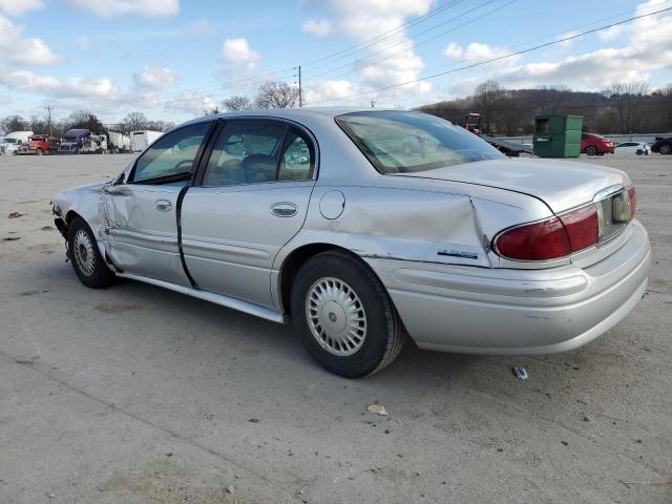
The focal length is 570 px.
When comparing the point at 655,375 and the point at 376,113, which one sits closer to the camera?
the point at 655,375

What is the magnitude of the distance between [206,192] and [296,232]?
0.94 meters

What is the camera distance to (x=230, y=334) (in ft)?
13.6

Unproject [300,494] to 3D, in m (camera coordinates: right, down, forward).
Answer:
(-0.14, 0.98, 2.30)

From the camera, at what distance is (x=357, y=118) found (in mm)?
3643

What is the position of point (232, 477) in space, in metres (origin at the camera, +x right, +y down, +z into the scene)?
(-0.44, 0.96, 2.42)

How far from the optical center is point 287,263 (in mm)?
3414

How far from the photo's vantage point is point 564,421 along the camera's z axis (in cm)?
278

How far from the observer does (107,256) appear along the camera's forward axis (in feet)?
16.2

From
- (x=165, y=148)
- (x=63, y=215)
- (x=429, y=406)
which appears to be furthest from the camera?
(x=63, y=215)

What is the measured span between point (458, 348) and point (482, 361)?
2.35 ft

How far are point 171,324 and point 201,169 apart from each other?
1.22 m

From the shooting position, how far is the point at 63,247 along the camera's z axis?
7.48 meters

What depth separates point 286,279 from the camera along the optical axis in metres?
3.50

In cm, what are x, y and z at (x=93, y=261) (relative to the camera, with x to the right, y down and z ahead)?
(-220, 9, 519)

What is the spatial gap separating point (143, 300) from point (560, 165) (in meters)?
3.54

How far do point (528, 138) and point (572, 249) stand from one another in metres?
77.4

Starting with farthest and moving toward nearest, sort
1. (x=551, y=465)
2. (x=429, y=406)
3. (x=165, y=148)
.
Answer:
(x=165, y=148)
(x=429, y=406)
(x=551, y=465)

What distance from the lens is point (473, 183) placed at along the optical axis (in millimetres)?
2803

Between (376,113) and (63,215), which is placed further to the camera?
(63,215)

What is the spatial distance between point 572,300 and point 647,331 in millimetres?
1659

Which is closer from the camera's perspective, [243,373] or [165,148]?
[243,373]

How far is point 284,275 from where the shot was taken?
3.46 metres
